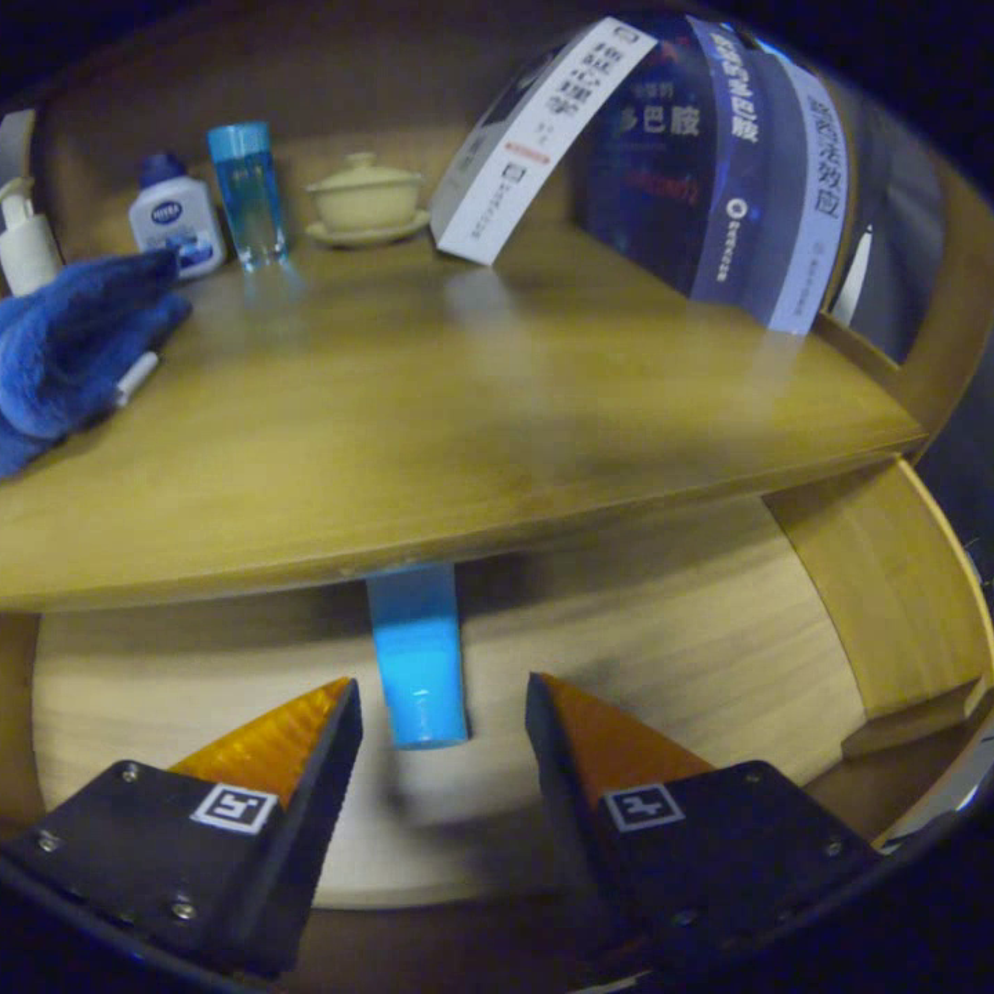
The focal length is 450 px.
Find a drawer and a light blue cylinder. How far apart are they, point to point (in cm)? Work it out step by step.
Drawer: at (692, 649), depth ≈ 18.8 cm
Light blue cylinder: at (418, 656), depth ≈ 17.0 cm
Difference in the image plane ≈ 12.9 cm
Depth difference = 18.8 - 17.0 = 1.8 cm
Straight-line distance = √(difference in the image plane² + depth difference²) = √(12.9² + 1.8²) = 13.0 cm
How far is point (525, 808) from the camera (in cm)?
14.9
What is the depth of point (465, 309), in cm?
17.6
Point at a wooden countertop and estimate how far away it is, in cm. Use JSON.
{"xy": [416, 414], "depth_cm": 12.8}
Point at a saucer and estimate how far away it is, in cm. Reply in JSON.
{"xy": [366, 236], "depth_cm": 23.7}
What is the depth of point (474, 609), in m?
0.21
